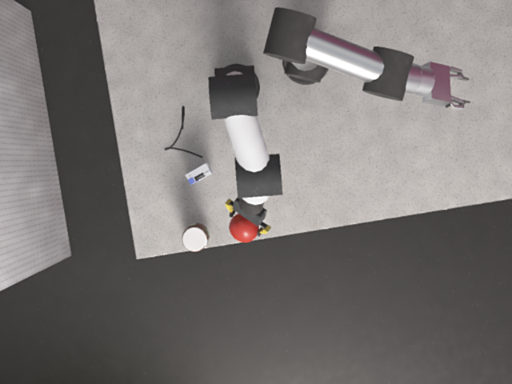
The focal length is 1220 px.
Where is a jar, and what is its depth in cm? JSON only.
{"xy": [195, 237], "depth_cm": 320.1}
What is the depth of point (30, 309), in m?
4.307
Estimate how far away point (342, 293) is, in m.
4.300
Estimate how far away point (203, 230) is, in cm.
321.8
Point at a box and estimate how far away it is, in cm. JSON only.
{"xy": [198, 174], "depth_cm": 325.7}
